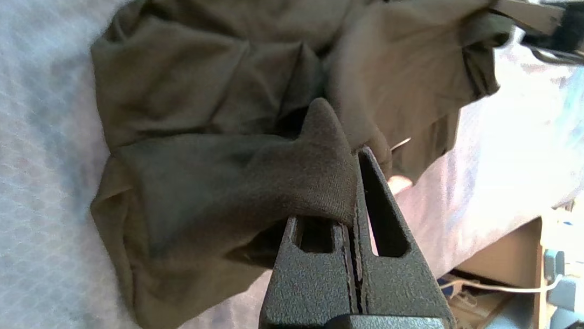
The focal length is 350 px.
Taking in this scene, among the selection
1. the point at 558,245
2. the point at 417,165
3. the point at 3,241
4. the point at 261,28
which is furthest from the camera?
the point at 558,245

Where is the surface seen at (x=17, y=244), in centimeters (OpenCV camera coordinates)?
(-14.4, 4.2, 18.9)

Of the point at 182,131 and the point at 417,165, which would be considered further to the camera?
the point at 417,165

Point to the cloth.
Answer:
(220,175)

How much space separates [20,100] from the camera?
7.45 inches

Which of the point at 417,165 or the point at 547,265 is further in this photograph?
the point at 547,265

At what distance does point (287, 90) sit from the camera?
0.892ft

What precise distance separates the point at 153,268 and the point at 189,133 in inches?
3.45

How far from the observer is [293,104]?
0.861 feet

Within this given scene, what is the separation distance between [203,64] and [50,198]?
0.117 meters

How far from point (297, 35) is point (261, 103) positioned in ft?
0.232

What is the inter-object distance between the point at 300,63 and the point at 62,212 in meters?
0.188

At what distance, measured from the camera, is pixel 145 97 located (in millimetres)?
217

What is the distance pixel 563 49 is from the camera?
350mm

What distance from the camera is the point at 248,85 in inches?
9.78

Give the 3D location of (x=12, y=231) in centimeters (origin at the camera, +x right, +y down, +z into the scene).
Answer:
(-14.5, 3.5, 18.8)

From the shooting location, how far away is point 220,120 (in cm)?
23.7

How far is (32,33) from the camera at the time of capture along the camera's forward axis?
0.636 feet
